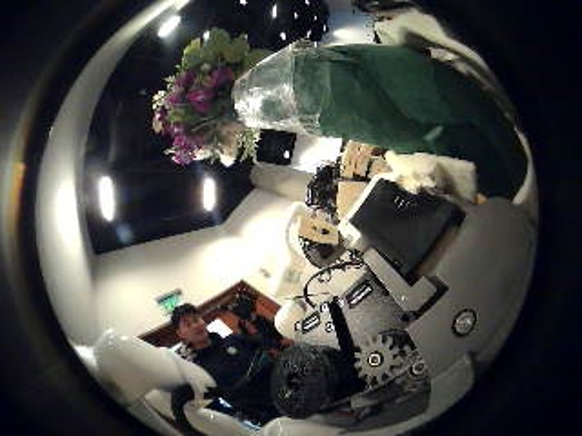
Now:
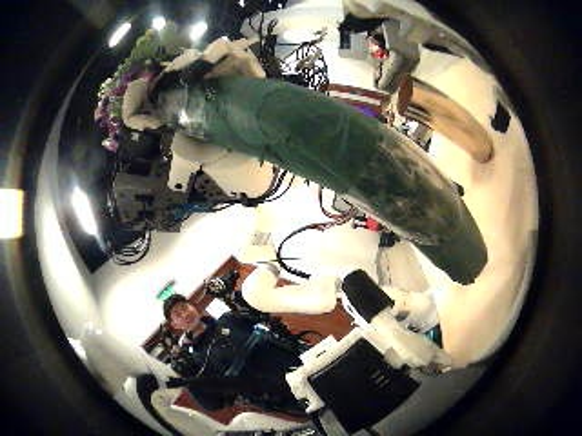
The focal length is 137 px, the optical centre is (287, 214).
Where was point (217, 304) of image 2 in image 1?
[217, 323]
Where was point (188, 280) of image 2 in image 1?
[195, 293]
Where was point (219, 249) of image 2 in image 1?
[231, 271]
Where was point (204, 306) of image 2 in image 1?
[207, 322]
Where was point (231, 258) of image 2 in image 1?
[241, 282]
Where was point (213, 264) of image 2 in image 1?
[223, 284]
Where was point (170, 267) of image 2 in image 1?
[178, 277]
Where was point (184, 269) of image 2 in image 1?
[193, 282]
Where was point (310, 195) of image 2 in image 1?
hidden
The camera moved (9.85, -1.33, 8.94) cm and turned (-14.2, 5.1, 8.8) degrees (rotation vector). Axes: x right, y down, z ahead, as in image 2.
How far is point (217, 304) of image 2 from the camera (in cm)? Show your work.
In image 1: (217, 323)
Lens distortion: too large to triangulate
Depth ≈ 125.6 cm
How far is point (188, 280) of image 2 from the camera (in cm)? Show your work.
In image 1: (195, 293)
Lens distortion: too large to triangulate
Depth ≈ 133.1 cm
